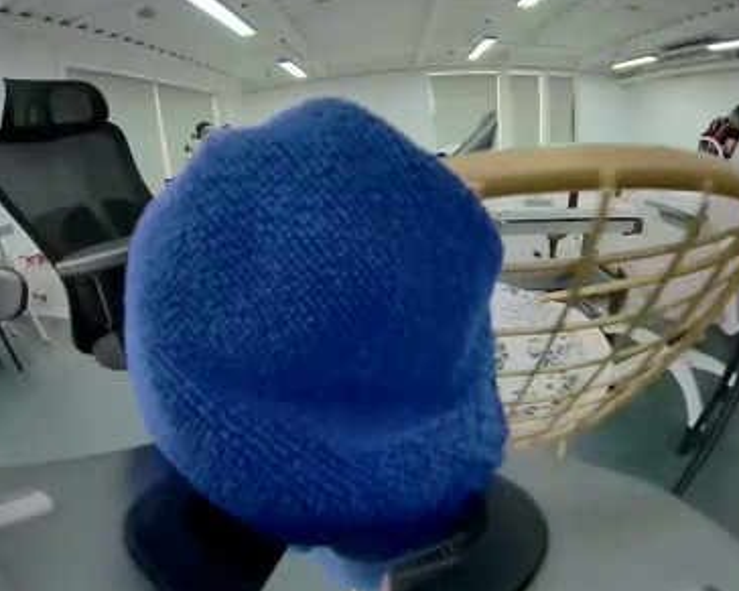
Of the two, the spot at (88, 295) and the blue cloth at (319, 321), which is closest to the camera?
blue cloth at (319, 321)
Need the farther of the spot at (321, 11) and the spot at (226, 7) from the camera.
spot at (321, 11)
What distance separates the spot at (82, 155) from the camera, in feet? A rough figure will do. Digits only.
2
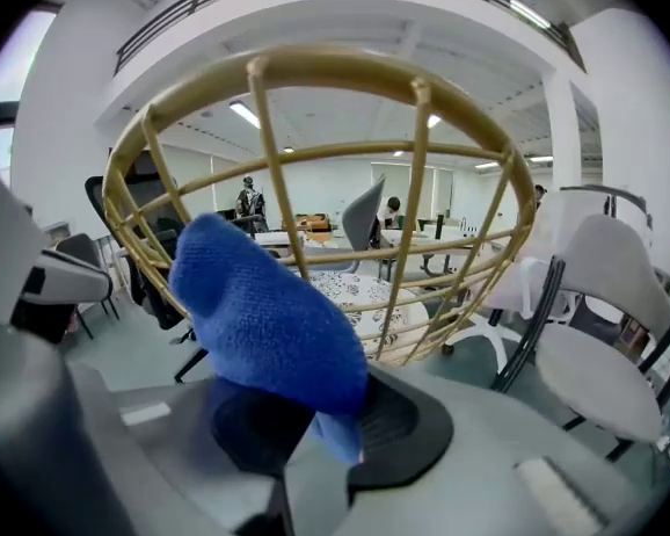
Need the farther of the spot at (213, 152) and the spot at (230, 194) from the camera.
spot at (230, 194)
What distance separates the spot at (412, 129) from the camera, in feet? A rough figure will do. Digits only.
11
